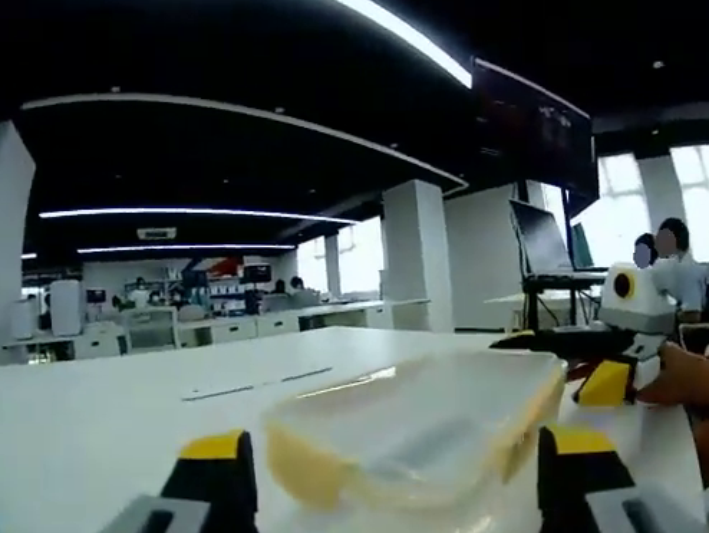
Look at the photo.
Figure out whether the stand at <533, 285> or pixel <365, 319> is nearer the camera.
Options: pixel <365, 319> | the stand at <533, 285>
the stand at <533, 285>

Range to pixel <256, 371>?
Options: 0.57 meters | 0.96 meters
0.57 meters

what is distance of pixel <465, 55> to the camera
Options: 1.36 meters | 2.23 meters
2.23 meters

